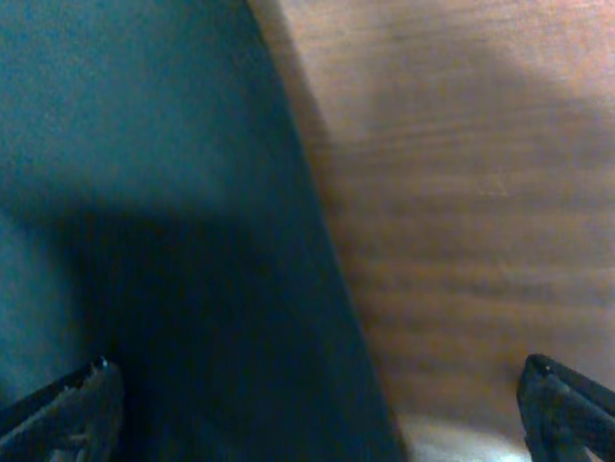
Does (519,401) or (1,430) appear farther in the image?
(519,401)

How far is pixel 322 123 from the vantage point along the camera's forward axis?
11.4cm

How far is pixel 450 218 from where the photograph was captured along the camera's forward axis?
105mm

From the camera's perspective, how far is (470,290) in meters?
0.10

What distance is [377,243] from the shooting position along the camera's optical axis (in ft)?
0.36

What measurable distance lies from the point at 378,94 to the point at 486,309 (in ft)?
0.20

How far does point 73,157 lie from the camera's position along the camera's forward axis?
12.8 centimetres

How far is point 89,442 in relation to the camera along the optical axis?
8.8 centimetres

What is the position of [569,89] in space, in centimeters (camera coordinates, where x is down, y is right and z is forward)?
(-3.4, 6.2, 9.8)

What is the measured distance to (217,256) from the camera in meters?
0.12

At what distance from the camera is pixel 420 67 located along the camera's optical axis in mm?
107

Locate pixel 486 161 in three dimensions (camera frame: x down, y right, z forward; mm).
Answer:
(-17, 44, 103)

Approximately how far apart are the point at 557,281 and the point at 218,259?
8.7 centimetres

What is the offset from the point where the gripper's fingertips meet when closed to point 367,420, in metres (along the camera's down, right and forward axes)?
(0.016, 0.015, 0.013)

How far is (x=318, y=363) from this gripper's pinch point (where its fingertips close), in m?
0.02

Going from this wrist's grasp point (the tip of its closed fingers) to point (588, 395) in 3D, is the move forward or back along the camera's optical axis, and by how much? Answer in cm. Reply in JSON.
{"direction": "back", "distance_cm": 2.4}

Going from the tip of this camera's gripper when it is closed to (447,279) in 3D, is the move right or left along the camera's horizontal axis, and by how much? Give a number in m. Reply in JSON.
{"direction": "right", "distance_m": 0.035}

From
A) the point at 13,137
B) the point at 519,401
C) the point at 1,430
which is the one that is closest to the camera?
the point at 1,430

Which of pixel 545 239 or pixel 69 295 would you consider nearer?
pixel 545 239

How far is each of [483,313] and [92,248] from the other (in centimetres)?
11.3

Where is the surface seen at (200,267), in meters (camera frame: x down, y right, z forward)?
(0.010, -0.030, 0.119)

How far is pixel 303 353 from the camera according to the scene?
0.11 meters

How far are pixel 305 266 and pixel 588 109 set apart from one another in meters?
0.08

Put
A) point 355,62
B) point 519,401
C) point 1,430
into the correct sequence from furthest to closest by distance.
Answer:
point 355,62, point 519,401, point 1,430

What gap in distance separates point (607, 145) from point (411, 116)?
4.6cm

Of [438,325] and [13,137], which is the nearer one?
[438,325]

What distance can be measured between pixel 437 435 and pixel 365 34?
107 millimetres
